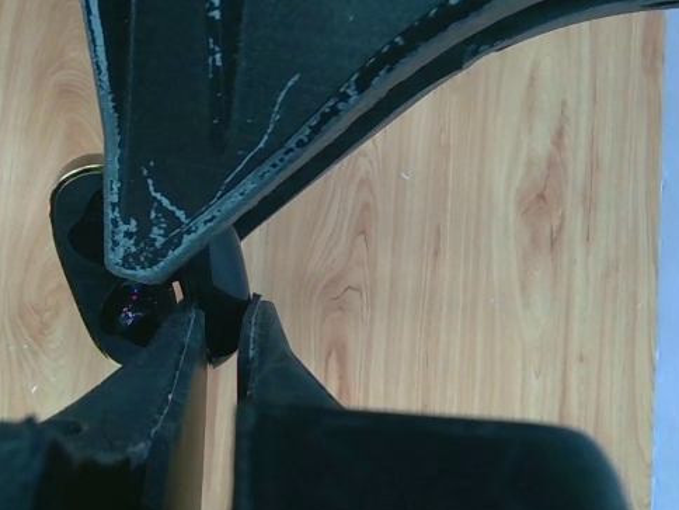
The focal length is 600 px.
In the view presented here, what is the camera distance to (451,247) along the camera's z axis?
1.589ft

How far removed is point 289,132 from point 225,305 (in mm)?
51

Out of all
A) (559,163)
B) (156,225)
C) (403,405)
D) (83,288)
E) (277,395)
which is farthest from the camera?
(559,163)

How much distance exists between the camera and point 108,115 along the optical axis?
10.6cm

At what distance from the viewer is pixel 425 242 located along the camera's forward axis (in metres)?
0.471

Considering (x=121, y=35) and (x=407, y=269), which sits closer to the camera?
(x=121, y=35)

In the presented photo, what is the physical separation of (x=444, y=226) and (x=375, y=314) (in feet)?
0.297

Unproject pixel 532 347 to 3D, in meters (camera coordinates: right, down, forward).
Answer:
(0.156, 0.076, 0.528)

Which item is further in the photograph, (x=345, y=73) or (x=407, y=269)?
(x=407, y=269)

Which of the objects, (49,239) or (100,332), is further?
(49,239)

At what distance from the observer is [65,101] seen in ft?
1.087

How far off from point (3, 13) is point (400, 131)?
28.0 cm

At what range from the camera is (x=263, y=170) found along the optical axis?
10.3 cm

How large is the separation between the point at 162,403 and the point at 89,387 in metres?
0.288

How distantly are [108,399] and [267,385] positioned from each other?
0.023 meters

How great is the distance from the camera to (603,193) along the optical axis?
1.895 ft

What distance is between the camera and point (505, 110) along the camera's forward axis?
0.517m

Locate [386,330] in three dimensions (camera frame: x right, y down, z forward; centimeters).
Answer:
(3.2, 5.5, 45.1)

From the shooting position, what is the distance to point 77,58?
1.101ft

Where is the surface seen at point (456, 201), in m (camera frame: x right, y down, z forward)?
(0.089, -0.042, 0.488)

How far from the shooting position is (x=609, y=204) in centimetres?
58.2

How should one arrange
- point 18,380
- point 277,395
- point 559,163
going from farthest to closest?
point 559,163, point 18,380, point 277,395

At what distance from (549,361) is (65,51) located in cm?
44.4
